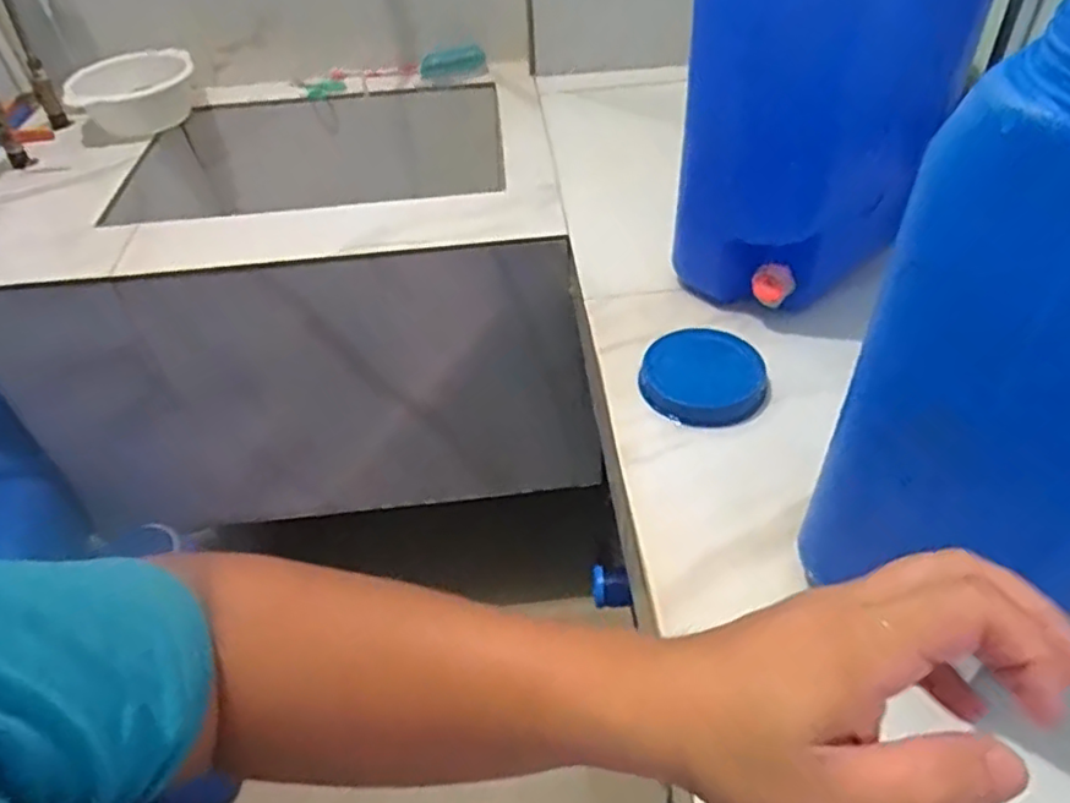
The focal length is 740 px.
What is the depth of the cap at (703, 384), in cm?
74.0
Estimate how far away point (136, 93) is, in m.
1.29
